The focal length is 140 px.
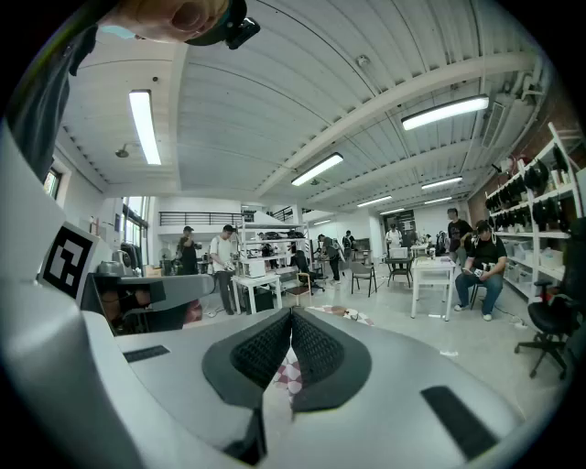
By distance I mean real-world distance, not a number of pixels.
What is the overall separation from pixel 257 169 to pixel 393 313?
368.7 cm

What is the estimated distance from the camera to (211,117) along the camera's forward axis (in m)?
1.273

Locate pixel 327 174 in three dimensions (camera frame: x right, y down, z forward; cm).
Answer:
(82.5, -151.3, 317.4)

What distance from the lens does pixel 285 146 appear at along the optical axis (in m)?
2.079

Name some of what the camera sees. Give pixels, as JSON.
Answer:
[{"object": "checked table", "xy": [347, 315]}]

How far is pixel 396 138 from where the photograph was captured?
6.038ft

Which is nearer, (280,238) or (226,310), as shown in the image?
(226,310)

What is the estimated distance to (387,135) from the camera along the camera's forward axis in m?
1.789

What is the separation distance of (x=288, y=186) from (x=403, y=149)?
287.0cm

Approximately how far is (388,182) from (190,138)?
16.272 ft

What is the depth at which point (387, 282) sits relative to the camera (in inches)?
128.38

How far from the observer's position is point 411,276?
9.590 ft

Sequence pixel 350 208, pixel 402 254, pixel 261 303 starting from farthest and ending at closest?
pixel 350 208 > pixel 402 254 > pixel 261 303

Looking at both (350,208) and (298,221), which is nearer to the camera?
(298,221)

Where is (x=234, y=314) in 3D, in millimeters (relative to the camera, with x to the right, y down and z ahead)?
(-1139, 1521, 2348)

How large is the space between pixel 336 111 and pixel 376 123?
0.713 metres

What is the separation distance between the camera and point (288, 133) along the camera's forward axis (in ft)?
5.911

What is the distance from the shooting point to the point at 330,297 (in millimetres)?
3027
